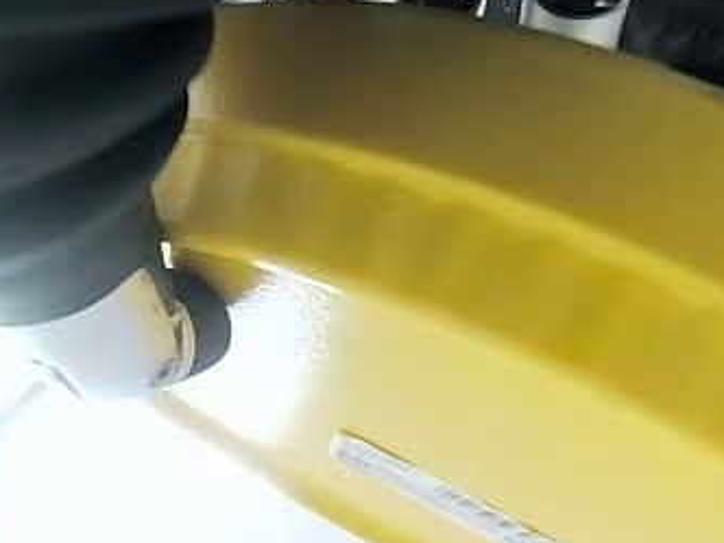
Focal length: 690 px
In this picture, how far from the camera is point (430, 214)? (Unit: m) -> About 0.084 m
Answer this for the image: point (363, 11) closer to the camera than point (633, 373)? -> No
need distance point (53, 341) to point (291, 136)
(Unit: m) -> About 0.040 m
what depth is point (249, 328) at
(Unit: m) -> About 0.141 m
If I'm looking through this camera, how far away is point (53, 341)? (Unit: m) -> About 0.088 m
